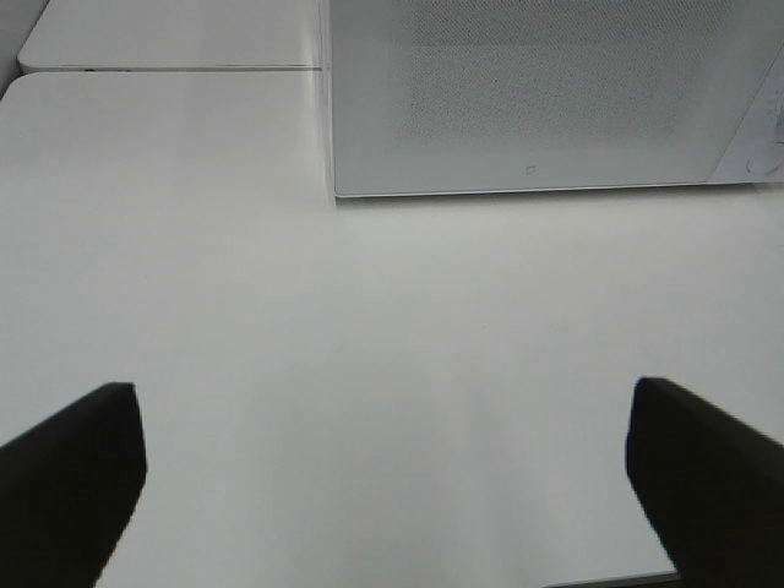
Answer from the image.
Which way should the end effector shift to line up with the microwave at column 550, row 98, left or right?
Right.
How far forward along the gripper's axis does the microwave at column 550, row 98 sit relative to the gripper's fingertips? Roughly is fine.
39 centimetres.
